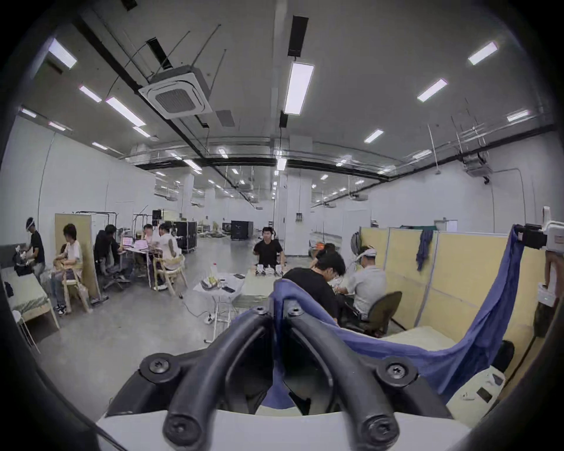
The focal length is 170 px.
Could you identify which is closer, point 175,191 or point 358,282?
point 358,282

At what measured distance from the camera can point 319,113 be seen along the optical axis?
16.094 feet

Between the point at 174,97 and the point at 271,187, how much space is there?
641.5 centimetres

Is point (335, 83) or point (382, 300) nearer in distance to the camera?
point (382, 300)

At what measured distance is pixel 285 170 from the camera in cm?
686.4

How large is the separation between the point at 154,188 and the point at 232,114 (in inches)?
160.34

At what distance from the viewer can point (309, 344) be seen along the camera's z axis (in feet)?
0.211

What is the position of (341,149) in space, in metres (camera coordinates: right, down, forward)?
(2.828, -3.665, 7.139)

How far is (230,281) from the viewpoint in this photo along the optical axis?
5.682 feet

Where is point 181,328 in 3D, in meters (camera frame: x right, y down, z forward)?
(-1.268, 1.295, 1.608)

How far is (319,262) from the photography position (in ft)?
4.459

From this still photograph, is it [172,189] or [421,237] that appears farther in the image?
[172,189]

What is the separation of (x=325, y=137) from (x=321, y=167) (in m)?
1.735

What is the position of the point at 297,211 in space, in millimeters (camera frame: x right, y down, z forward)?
(623, -604, 6708)

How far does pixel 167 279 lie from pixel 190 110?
2.984 metres

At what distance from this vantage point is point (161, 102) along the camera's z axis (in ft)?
5.666

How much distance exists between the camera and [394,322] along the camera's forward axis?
6.039ft

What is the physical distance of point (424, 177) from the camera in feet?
17.202

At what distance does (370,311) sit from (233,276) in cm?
155.3

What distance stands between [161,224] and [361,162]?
8.180 metres

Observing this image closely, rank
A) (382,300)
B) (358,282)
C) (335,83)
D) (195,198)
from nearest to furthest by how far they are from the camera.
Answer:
(382,300) → (358,282) → (335,83) → (195,198)

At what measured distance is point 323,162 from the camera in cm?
656.9

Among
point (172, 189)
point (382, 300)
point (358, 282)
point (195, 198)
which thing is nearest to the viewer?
point (382, 300)
